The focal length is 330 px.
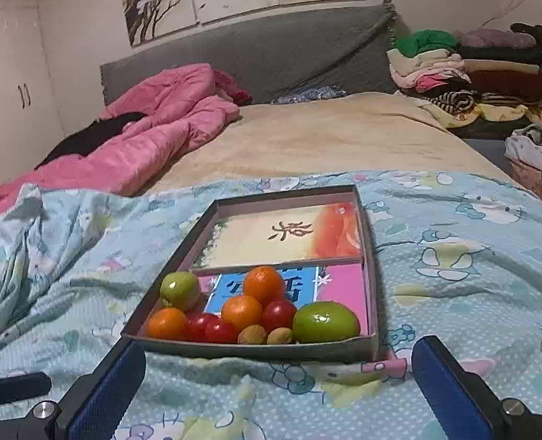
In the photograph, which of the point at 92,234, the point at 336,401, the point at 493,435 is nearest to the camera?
the point at 493,435

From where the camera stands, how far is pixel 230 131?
49.98 inches

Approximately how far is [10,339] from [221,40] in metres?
2.161

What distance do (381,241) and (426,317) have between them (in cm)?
13.3

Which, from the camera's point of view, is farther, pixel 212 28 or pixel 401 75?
pixel 212 28

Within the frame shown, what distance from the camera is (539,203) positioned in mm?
393

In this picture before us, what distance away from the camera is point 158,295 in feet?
1.100

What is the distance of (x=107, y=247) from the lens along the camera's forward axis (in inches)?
19.37

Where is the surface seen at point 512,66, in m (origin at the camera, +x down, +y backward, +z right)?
(-0.837, -1.194, 1.233)

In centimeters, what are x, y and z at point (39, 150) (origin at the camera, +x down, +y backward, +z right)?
(-63.9, -221.8, -198.4)

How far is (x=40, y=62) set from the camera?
2.141 meters

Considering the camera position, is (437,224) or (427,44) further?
(427,44)

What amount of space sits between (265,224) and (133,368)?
358mm

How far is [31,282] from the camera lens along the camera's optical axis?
1.268 ft

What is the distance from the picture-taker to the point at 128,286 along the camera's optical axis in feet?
1.202

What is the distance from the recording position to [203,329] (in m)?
0.263

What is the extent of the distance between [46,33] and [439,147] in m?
3.271
